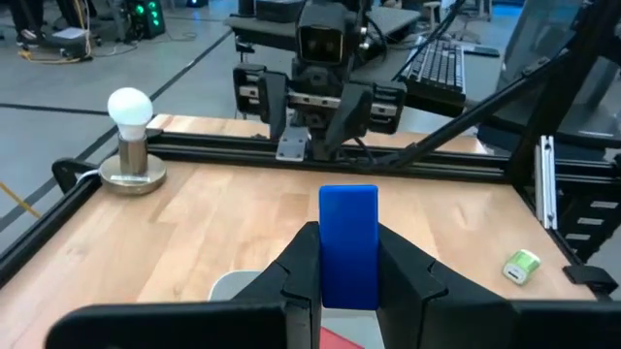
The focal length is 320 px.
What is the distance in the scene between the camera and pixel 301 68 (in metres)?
0.34

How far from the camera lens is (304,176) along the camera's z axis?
1.838 ft

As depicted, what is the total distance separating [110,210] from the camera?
1.533 feet

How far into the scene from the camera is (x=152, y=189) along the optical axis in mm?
505

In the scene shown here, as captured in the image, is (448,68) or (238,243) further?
(448,68)

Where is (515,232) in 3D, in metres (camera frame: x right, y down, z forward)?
(0.310, 0.083, 0.477)

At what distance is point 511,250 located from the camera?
1.468ft

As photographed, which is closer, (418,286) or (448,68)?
(418,286)

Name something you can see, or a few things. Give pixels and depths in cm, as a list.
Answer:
- rectangle [348,246]: 9.1 cm

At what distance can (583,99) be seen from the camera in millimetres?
1546

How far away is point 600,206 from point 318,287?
29.05 inches

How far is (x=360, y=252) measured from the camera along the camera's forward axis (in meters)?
0.09

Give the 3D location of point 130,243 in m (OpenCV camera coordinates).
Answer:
(-0.246, 0.089, 0.422)

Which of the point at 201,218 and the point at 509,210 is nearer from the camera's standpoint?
the point at 201,218

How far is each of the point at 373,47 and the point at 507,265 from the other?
2.213 feet

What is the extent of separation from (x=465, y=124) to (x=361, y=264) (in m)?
0.50

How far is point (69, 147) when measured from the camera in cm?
204.9

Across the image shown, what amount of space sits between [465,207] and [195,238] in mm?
423
